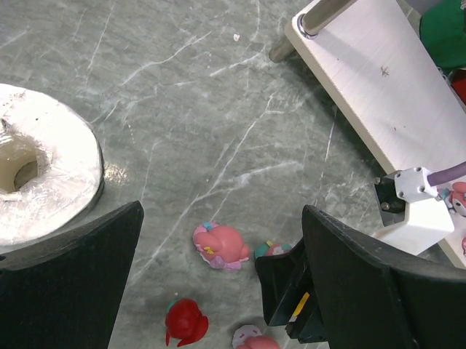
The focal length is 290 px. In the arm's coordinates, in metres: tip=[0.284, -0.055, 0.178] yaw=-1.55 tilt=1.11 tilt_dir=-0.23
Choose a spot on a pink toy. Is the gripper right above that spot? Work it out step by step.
Pink toy: pixel (220, 246)
Going straight down, the gripper lands at: (155, 216)
Gap right in the image ~ 0.050 m
Gap up in the image ~ -0.028 m
Image right, in the arm's axes = (cos(yaw), sin(yaw)) = (cos(-1.55), sin(-1.55)) = (0.021, -1.000)
Image up, in the arm's axes = (-sin(yaw), cos(yaw)) = (1.000, 0.021)
Move = gap right * image right + gap up * image up = 0.050 * (0.021, -1.000) + (-0.028) * (1.000, 0.021) = (-0.027, -0.051) m
New position = tip + move = (0.284, -0.055) + (-0.027, -0.051) = (0.257, -0.106) m
Distance to move = sqrt((-0.027)**2 + (-0.051)**2) = 0.058 m
Lined up (within 0.02 m)? 0.058 >= 0.02, so no
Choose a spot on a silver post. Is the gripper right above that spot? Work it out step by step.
Silver post: pixel (325, 10)
Going straight down, the gripper lands at: (155, 216)
Gap right in the image ~ 0.140 m
Gap up in the image ~ 0.213 m
Image right, in the arm's axes = (cos(yaw), sin(yaw)) = (cos(-1.55), sin(-1.55)) = (0.021, -1.000)
Image up, in the arm's axes = (-sin(yaw), cos(yaw)) = (1.000, 0.021)
Move = gap right * image right + gap up * image up = 0.140 * (0.021, -1.000) + 0.213 * (1.000, 0.021) = (0.216, -0.136) m
New position = tip + move = (0.284, -0.055) + (0.216, -0.136) = (0.500, -0.191) m
Distance to move = sqrt(0.216**2 + (-0.136)**2) = 0.255 m
Lined up (within 0.02 m)? 0.255 >= 0.02, so no
